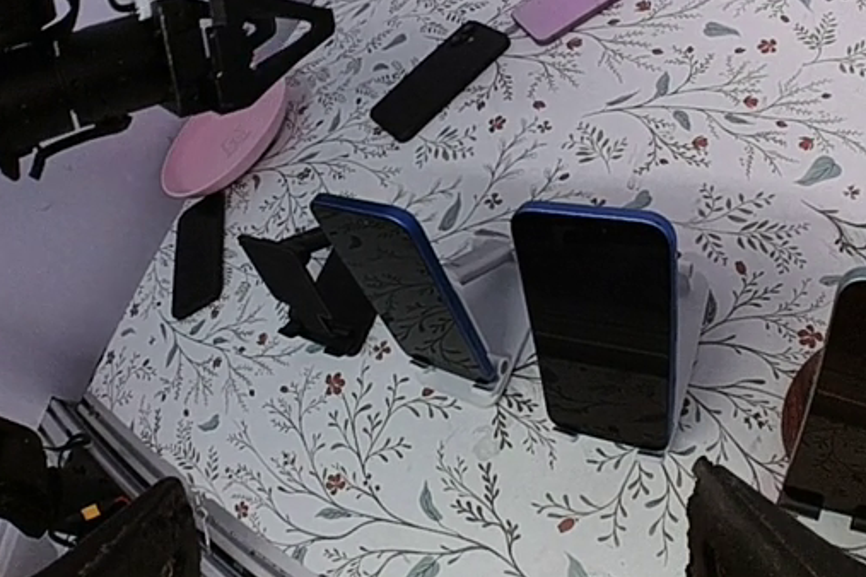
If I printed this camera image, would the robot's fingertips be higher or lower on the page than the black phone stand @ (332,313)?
Lower

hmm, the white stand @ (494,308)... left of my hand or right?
Right

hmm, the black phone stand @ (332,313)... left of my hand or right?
Left

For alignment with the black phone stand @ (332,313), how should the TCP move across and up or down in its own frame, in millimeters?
74 mm to the left, then 153 mm down

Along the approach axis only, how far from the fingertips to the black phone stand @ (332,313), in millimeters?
Approximately 282 mm

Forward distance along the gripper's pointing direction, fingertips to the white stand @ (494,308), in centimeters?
Approximately 26.4 cm

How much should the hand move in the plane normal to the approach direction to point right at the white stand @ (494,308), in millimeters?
40 mm to the right, then 136 mm down

